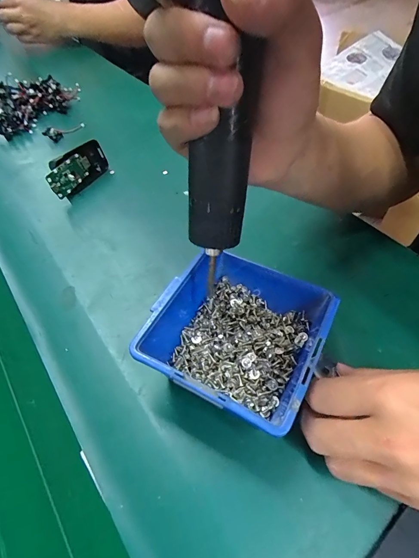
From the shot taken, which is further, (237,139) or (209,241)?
(209,241)

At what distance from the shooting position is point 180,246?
0.339m

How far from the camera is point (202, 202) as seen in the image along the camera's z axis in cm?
18.0

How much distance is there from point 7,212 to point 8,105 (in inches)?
10.30

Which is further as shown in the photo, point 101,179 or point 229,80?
point 101,179

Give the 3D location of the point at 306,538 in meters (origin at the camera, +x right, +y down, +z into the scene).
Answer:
(0.059, 0.158, 0.194)

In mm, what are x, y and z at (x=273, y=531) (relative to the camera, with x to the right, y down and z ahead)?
(40, 157, 198)

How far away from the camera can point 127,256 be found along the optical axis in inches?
13.46

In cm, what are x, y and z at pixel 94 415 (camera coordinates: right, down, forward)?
(-8.6, 10.2, 23.8)

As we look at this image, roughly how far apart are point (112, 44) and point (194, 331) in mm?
740

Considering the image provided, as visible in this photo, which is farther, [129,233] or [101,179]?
[101,179]

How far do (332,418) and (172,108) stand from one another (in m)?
0.197

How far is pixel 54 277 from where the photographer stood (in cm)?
32.5

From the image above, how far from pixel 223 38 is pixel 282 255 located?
0.225 m

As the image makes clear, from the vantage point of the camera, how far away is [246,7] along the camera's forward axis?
122 mm

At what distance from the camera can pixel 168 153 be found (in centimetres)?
46.3

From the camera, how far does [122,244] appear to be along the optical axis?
0.353 metres

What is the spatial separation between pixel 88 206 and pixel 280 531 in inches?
14.59

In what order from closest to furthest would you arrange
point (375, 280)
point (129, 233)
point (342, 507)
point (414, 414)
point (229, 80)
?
point (229, 80) < point (414, 414) < point (342, 507) < point (375, 280) < point (129, 233)

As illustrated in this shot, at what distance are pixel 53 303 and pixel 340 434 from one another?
0.864ft

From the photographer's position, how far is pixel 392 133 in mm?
283

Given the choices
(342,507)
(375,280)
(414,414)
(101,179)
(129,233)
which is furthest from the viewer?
(101,179)

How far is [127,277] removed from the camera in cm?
32.4
